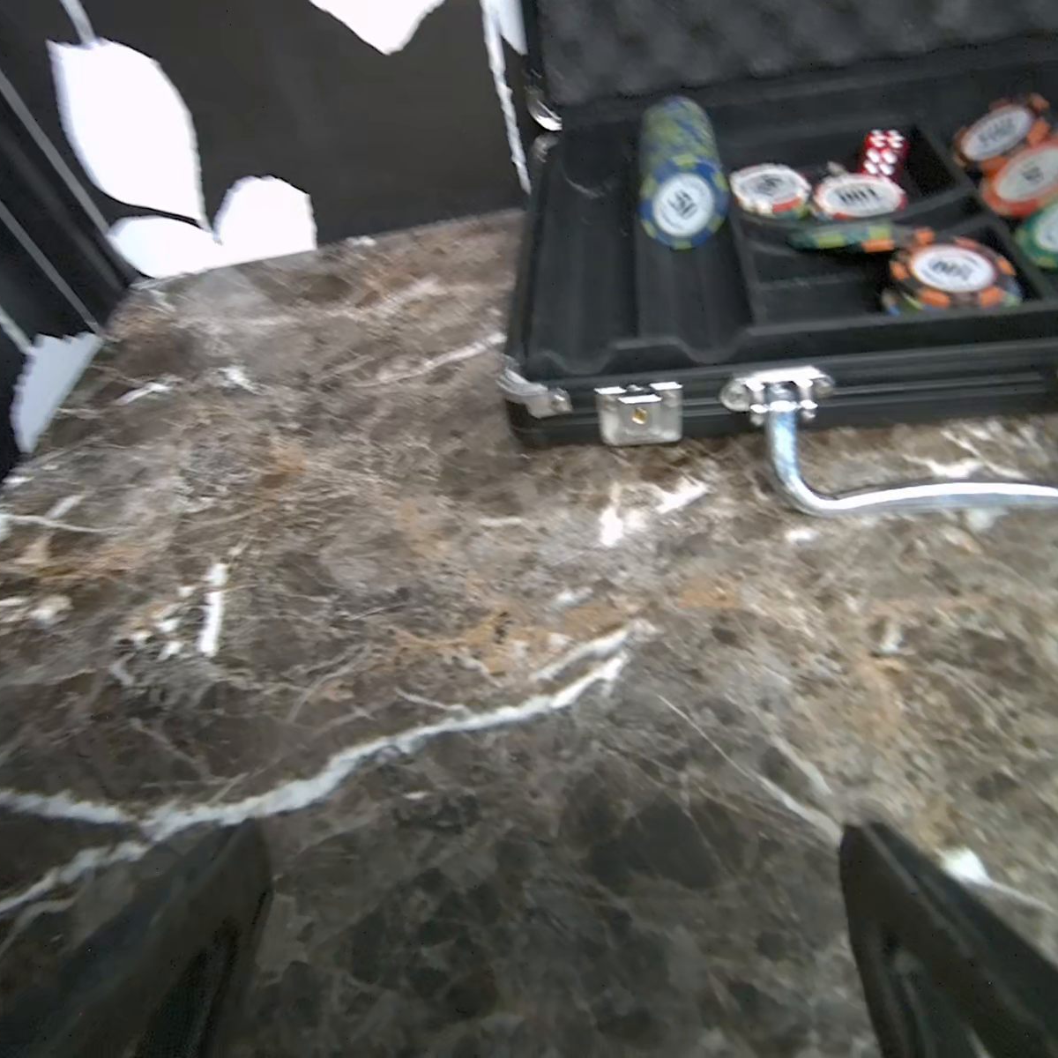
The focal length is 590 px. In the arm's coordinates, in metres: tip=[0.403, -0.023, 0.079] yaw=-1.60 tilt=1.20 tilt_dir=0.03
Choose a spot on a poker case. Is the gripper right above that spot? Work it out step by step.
Poker case: pixel (738, 358)
Going straight down, the gripper lands at: (590, 922)
Offset right in the image ≈ 0.062 m
Offset up in the image ≈ 0.147 m
Image right, in the arm's axes = (cos(yaw), sin(yaw)) = (cos(-1.60), sin(-1.60)) = (-0.029, -1.000)
Image up, in the arm's axes = (-sin(yaw), cos(yaw)) = (1.000, -0.029)
Move = offset right × image right + offset up × image up = 0.062 × (-0.029, -1.000) + 0.147 × (1.000, -0.029) = (0.145, -0.066) m
Target = tip + move = (0.403, -0.023) + (0.145, -0.066) = (0.548, -0.089) m
Distance to move = √(0.145² + (-0.066)²) = 0.159 m
Lined up (within 0.02 m)? 0.159 ≥ 0.02, so no
